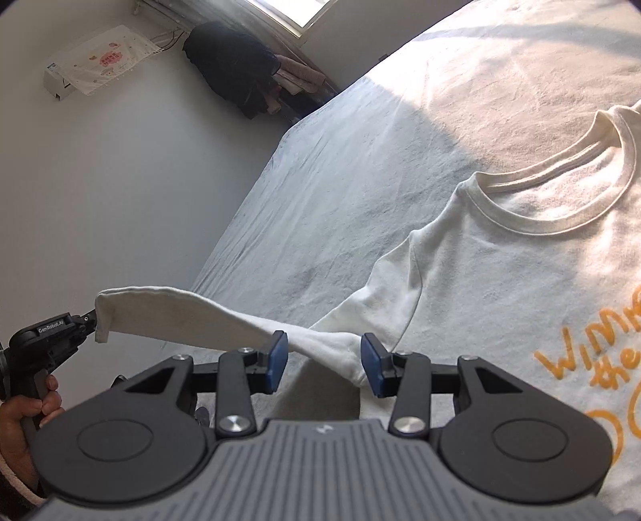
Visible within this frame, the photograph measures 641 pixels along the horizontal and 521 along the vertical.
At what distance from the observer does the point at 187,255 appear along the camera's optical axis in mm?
1670

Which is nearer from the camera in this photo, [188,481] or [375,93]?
[188,481]

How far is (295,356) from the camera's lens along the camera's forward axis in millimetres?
305

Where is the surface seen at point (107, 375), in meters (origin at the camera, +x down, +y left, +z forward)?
(0.564, 1.109, 1.166)

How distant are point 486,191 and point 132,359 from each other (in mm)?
1649

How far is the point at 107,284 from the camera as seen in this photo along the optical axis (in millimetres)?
1306

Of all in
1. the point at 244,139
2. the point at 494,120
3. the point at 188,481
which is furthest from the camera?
the point at 244,139

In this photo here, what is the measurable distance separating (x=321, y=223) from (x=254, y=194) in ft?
2.791

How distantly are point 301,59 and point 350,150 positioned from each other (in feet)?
6.509

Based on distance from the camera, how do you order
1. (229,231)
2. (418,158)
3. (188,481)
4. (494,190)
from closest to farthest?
1. (188,481)
2. (494,190)
3. (418,158)
4. (229,231)

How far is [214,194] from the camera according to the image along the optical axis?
1874 mm

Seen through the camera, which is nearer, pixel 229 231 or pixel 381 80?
pixel 381 80

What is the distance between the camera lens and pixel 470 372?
7.6 cm

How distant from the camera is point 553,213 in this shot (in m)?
0.158

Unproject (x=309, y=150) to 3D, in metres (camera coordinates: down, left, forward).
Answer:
(-0.374, 0.041, 0.915)

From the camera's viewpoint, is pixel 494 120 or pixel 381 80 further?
pixel 381 80

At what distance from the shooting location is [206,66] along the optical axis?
73.99 inches

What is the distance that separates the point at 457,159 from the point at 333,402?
0.271 metres

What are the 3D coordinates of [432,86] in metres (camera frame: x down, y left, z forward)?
(-0.337, -0.206, 0.459)

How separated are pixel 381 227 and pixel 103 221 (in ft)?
5.493

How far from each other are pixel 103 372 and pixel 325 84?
2486 mm

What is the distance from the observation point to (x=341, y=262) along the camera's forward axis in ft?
1.149

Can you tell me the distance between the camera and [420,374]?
0.080m
